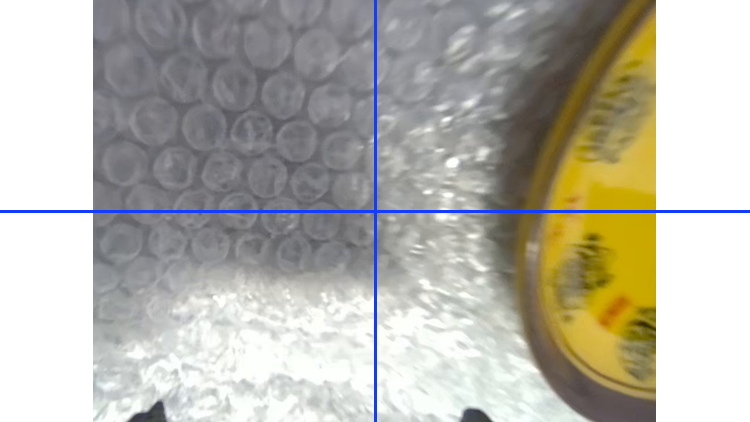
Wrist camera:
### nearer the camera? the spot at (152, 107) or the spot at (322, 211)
It looks like the spot at (152, 107) is nearer.

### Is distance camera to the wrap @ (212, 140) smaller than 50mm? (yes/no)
no

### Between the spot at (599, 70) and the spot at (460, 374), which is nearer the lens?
The spot at (599, 70), it seems.

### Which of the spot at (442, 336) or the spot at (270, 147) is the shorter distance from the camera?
Should be the spot at (270, 147).

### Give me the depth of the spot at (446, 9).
I'd estimate 97mm.

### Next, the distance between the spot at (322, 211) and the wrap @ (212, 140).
Somewhere around 33mm.

